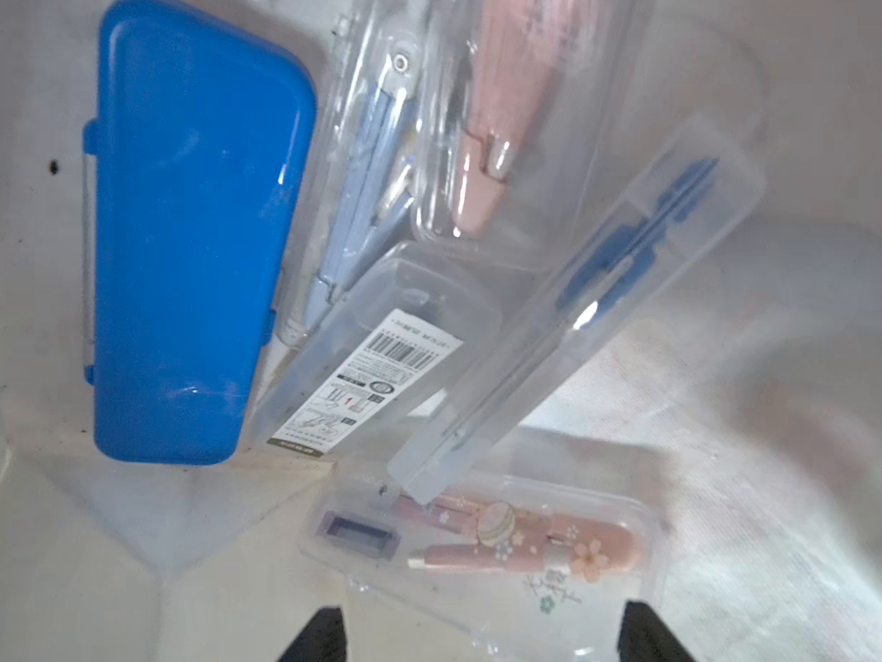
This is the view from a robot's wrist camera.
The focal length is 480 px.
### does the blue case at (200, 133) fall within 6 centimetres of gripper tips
no

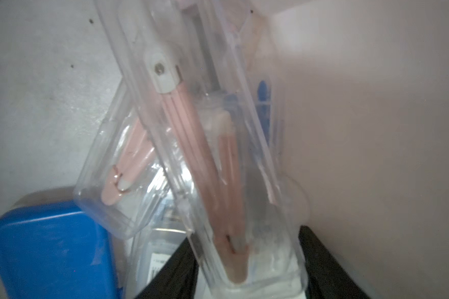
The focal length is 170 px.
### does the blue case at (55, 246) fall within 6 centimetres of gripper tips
no

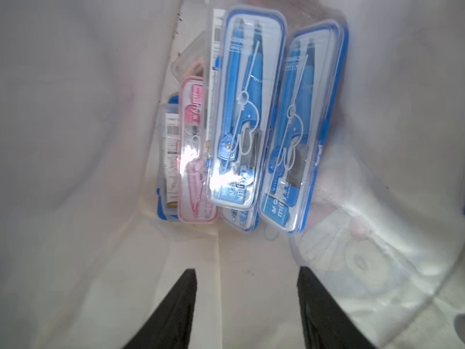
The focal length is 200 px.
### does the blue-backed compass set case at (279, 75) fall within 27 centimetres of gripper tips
yes

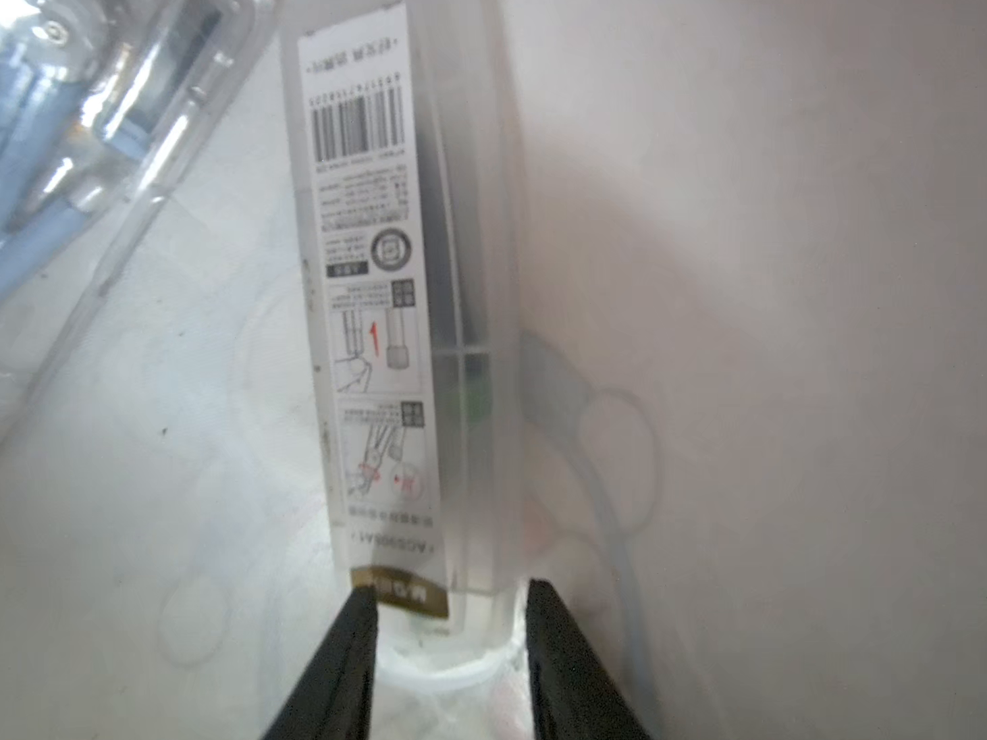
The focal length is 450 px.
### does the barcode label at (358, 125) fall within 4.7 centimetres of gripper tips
no

